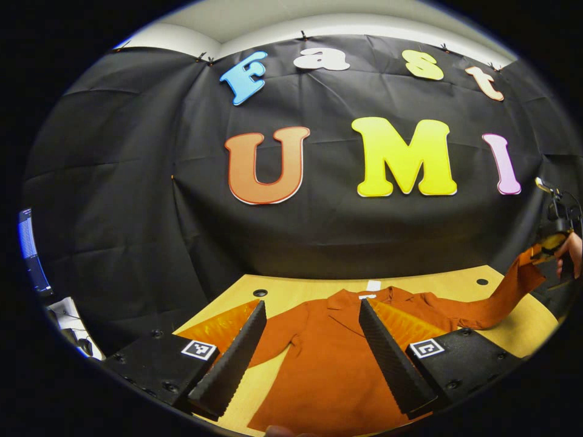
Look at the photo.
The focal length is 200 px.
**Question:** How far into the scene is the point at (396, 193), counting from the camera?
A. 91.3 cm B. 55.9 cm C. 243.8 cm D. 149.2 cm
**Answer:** B.

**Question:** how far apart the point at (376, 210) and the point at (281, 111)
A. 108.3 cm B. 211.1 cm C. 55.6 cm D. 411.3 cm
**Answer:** C.

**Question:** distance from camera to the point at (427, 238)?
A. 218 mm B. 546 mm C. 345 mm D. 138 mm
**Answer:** B.

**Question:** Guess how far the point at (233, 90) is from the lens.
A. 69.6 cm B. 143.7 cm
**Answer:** A.

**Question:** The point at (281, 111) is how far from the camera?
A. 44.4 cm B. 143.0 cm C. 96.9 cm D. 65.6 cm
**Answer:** D.

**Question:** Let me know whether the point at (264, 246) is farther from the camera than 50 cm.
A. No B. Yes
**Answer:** B.

